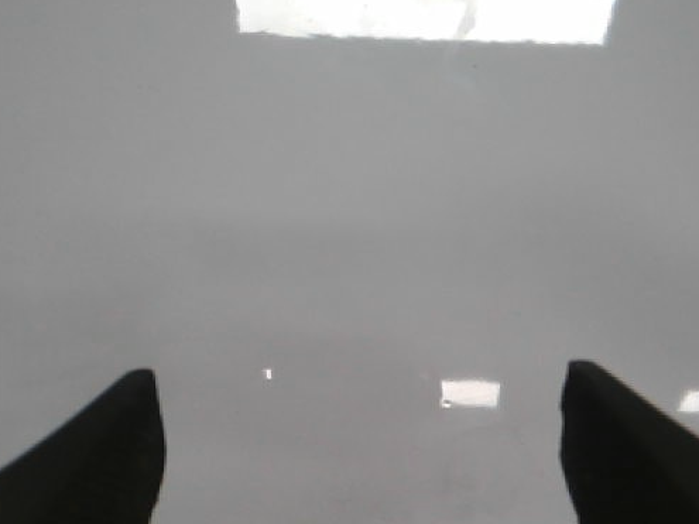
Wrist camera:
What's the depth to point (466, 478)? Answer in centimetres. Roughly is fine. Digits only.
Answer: 32
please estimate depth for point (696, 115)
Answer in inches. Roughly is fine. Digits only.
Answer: 13
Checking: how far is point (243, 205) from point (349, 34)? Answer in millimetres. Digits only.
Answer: 96
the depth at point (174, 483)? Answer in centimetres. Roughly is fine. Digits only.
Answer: 32
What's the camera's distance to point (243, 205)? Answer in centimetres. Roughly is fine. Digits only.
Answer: 32
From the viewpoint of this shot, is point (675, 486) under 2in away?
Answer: No
